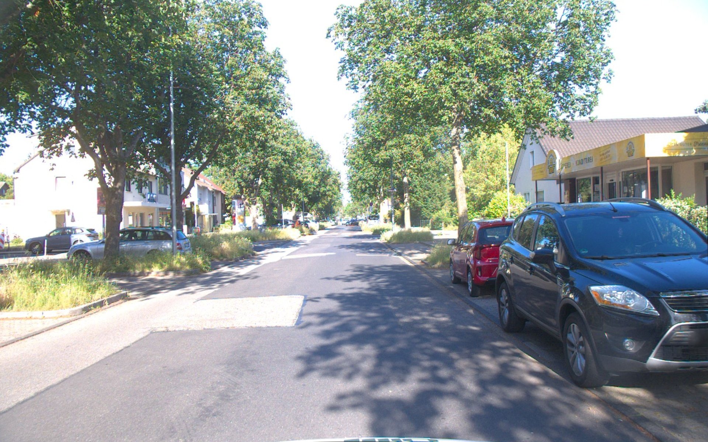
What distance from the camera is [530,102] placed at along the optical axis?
20.4m

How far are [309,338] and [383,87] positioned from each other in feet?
38.6

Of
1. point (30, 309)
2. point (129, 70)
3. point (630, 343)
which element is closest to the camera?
point (630, 343)

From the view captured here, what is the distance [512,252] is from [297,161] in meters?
49.5

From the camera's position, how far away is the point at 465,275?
41.6ft

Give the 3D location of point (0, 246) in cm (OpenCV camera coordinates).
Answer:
(-2520, 196, 4175)

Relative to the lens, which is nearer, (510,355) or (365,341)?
(510,355)

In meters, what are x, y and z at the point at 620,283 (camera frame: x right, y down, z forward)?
(2.27, 0.54, 5.19)

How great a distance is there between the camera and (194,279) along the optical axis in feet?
56.9

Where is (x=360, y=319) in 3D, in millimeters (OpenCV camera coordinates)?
(11, 1497, 9168)

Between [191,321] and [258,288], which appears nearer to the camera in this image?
[191,321]

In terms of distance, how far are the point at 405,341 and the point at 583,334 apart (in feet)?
8.29

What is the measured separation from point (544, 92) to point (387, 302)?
1021 cm

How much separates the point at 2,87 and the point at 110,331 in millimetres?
7347

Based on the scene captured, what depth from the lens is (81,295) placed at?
38.2 ft

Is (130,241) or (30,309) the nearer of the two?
(30,309)

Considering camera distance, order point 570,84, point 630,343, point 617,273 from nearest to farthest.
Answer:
1. point 630,343
2. point 617,273
3. point 570,84

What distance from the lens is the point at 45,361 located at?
697cm

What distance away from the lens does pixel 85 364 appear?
6.74m

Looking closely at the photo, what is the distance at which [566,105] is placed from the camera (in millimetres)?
20082

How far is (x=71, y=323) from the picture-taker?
9931 millimetres

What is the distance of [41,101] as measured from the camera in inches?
495

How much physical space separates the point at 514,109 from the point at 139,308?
1227 cm
